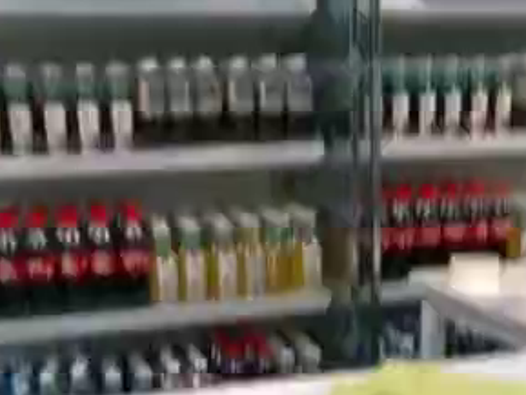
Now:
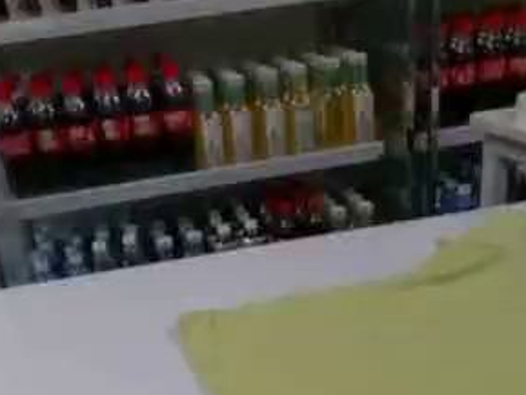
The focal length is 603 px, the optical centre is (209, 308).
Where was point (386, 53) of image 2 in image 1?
[333, 213]
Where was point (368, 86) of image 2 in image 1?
[316, 240]
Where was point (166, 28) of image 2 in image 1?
[133, 177]
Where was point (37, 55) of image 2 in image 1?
[7, 192]
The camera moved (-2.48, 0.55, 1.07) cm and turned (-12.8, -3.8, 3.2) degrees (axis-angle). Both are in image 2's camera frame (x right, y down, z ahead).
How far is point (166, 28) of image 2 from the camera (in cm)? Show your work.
Same point in image 1: (133, 177)
Lens distortion: small
With the camera's turn undone = (133, 177) rotated by (12.8, 3.8, -3.2) degrees = (158, 31)
Parallax in x = 158 - 166 = -8 px, too small to triangulate
Depth by eye ≈ 154.6 cm
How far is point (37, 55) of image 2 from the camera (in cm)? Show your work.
Same point in image 1: (7, 192)
Lens distortion: small
With the camera's turn undone = (7, 192) rotated by (12.8, 3.8, -3.2) degrees = (28, 59)
Parallax in x = 28 - 37 = -9 px, too small to triangulate
Depth by eye ≈ 152.6 cm
